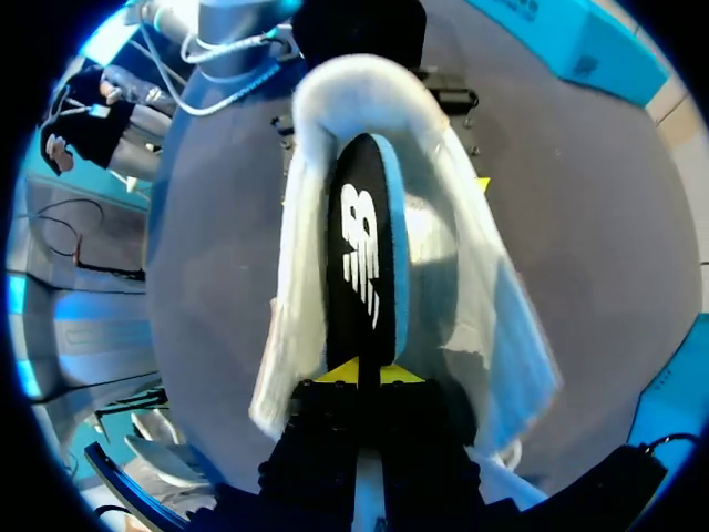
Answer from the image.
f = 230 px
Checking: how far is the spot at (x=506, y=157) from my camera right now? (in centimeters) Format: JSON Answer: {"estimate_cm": 15.4}
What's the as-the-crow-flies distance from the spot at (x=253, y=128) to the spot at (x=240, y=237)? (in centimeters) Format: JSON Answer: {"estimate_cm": 13.6}
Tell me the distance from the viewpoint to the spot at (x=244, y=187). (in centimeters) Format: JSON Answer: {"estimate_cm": 19.9}
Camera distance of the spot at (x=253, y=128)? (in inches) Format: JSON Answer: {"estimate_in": 8.1}
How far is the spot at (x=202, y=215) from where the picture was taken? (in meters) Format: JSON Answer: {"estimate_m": 0.210}
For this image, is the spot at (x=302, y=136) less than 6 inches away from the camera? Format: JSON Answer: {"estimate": true}
